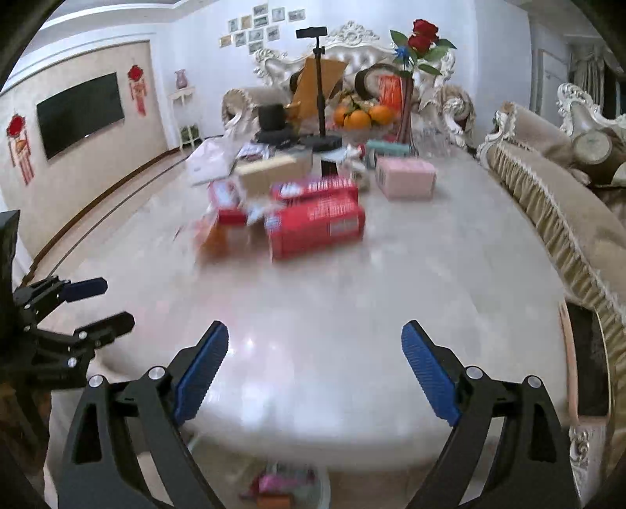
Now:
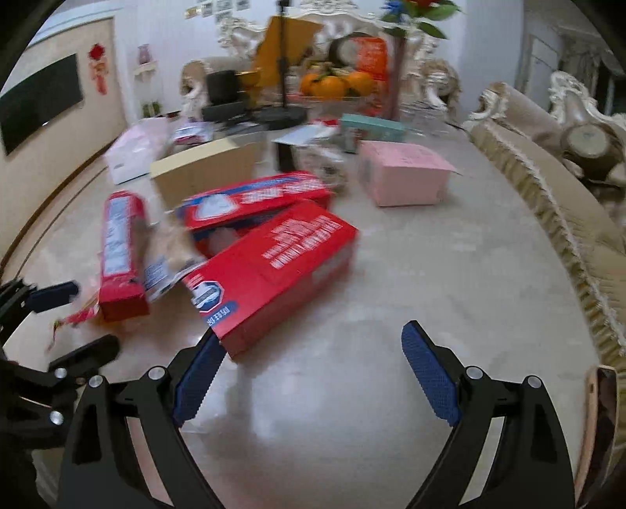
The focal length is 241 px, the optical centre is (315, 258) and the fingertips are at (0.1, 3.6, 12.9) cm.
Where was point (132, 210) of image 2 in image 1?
[230, 189]
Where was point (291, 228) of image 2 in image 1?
[328, 203]
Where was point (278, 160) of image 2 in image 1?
[321, 172]
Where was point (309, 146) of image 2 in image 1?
[344, 161]
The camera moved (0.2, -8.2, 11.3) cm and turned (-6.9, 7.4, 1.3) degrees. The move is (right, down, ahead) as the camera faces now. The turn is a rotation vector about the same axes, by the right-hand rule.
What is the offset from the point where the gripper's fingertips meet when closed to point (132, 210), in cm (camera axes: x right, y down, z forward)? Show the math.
Same point in image 1: (230, 189)
Lens distortion: too large to triangulate
Depth by eye ≈ 14.2 cm
Right of the camera ≈ -14.1 cm
Down from the camera ≈ -3.7 cm
Offset = (right, down, depth) - fingertips = (-14.1, -3.7, 14.2) - (0.1, 3.6, 12.9) = (-14.2, -7.3, 1.3) cm
Between the fingers? no
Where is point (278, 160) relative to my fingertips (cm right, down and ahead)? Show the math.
Same point in image 1: (321, 172)
Lens distortion: small
With the camera's turn undone = (321, 172) rotated by (6.9, -7.4, -1.3) degrees = (287, 137)
Disparity in y = 137 - 160 = -23 px
Pixels from centre = 137 - 258 = -121 px
Depth = (focal length * move down - pixels from centre * move ahead) / disparity = (241 * (-8.2) - (-121) * 11.3) / (-23) = (-1976.2 - (-1367.3)) / (-23) = -608.9 / (-23) = 26.5 cm
Right of the camera ≈ -4.4 cm
Down from the camera ≈ -11.5 cm
Offset = (right, down, depth) - fingertips = (-4.4, -11.5, 26.5) - (0.1, 3.6, 12.9) = (-4.5, -15.1, 13.6) cm
Between the fingers? no
